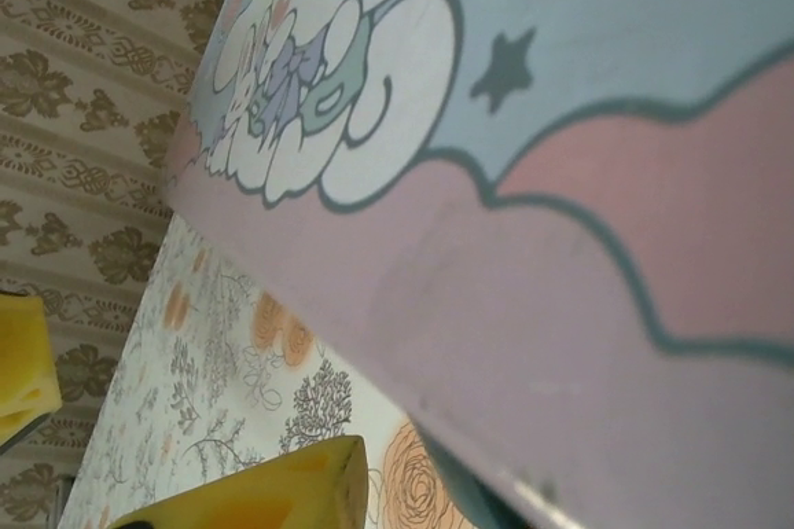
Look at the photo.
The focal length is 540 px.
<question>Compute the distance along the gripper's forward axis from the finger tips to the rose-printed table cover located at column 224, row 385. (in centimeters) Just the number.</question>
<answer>15.4</answer>
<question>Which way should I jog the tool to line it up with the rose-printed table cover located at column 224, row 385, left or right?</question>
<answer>left</answer>
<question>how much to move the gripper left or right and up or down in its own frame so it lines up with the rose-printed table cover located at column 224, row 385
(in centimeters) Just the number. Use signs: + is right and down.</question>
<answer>[-11.4, 10.7]</answer>
